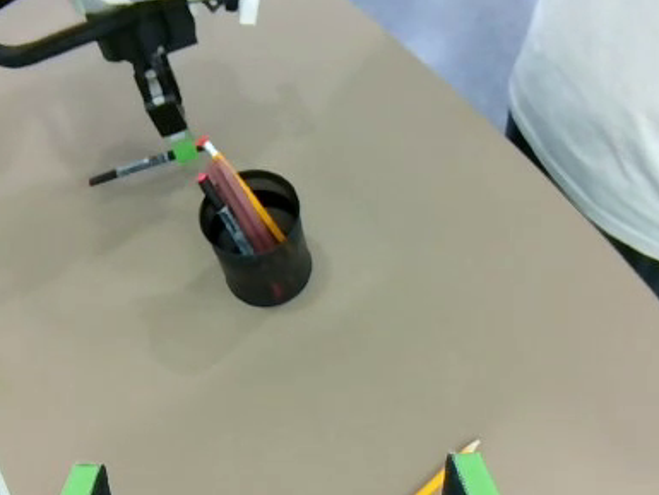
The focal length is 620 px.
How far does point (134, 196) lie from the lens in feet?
2.078

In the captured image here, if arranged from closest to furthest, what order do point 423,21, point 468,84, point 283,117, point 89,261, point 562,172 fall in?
point 89,261, point 283,117, point 562,172, point 468,84, point 423,21

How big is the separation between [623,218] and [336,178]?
0.348 m

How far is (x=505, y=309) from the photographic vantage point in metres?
0.543

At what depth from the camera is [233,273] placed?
515mm

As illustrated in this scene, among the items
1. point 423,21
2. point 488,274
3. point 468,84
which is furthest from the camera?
point 423,21

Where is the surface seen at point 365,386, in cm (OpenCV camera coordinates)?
(3.1, 11.7, 51.6)

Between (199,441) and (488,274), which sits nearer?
(199,441)

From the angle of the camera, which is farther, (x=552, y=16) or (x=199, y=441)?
(x=552, y=16)

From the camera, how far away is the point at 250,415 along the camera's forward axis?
0.509 m

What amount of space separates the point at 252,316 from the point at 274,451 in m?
0.126

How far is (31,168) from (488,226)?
0.511 meters

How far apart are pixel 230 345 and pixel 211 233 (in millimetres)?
106

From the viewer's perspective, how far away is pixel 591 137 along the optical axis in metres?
0.652

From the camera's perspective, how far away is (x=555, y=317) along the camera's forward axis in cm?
53.4

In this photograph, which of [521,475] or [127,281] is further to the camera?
[127,281]

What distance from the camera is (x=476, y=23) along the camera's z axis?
210.1 centimetres

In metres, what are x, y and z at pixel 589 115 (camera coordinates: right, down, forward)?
(0.288, -0.148, 0.638)

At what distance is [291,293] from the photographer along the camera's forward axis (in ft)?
1.811

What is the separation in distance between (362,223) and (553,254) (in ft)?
0.612

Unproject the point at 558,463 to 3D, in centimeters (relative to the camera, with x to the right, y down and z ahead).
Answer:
(19.4, 17.4, 47.1)

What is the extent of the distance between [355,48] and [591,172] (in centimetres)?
31.1

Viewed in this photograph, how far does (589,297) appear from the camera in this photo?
0.542 m
